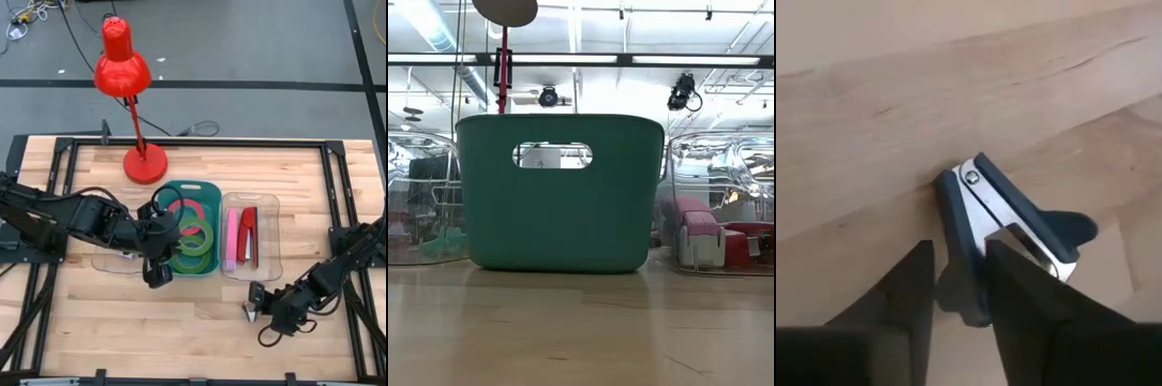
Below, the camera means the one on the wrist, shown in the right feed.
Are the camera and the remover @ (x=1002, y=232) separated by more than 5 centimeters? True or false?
True.

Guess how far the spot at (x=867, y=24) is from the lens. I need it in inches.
Around 4.6 inches.

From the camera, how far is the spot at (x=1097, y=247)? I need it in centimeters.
Around 18.1 centimeters.

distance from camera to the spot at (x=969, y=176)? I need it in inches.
Around 4.8 inches.

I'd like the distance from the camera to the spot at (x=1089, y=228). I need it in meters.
Around 0.133 meters.

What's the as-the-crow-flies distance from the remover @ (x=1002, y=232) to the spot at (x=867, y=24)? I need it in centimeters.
Around 8.6 centimeters.

